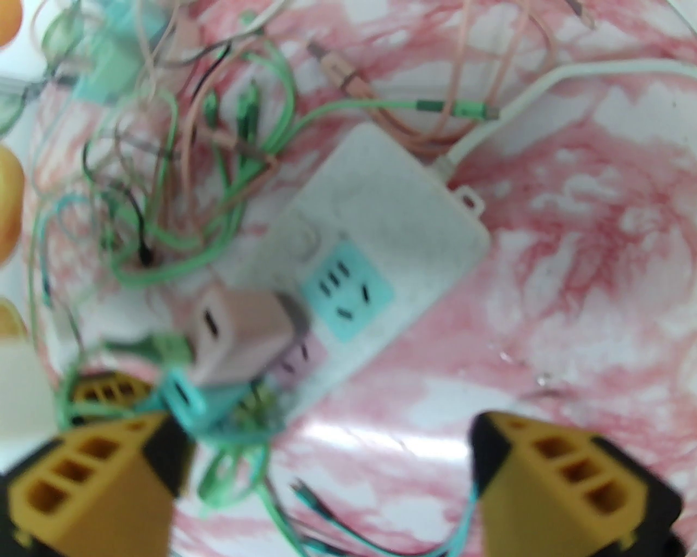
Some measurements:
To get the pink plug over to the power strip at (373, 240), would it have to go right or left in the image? right
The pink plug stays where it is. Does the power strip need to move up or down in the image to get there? down
